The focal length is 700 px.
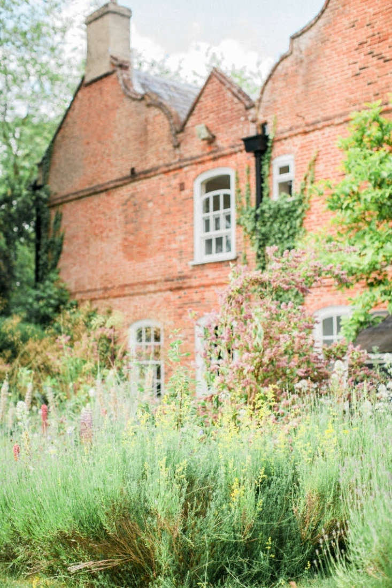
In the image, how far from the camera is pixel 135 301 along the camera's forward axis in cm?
1720

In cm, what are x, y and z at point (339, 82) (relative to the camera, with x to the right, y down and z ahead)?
(269, -395, 1305)

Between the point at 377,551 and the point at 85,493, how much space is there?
2005mm

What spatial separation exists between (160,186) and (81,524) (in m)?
12.8

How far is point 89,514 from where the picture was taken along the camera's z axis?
4715mm

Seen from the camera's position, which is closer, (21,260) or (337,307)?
(337,307)

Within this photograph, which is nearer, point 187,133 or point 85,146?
point 187,133

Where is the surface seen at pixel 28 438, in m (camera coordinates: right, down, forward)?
(-1.39, 1.20, 5.81)

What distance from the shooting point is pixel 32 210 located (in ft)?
68.9

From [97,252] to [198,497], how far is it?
1421 centimetres

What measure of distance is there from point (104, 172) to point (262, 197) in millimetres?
5877

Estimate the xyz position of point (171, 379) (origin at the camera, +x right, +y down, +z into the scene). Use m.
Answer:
(-0.27, 0.96, 7.87)

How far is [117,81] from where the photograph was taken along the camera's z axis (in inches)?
720

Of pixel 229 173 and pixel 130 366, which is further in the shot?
pixel 229 173

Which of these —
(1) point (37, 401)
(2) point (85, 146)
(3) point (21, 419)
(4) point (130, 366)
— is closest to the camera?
(3) point (21, 419)

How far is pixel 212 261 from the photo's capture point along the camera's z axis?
15328 millimetres

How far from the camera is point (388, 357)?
6.58 m

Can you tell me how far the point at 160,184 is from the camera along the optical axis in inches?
666

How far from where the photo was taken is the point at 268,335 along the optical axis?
793 centimetres

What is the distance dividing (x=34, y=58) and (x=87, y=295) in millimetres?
11171

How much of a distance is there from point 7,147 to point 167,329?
14.9m

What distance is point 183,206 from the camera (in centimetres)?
1627

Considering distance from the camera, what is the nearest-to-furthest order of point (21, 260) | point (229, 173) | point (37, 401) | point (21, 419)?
1. point (21, 419)
2. point (37, 401)
3. point (229, 173)
4. point (21, 260)
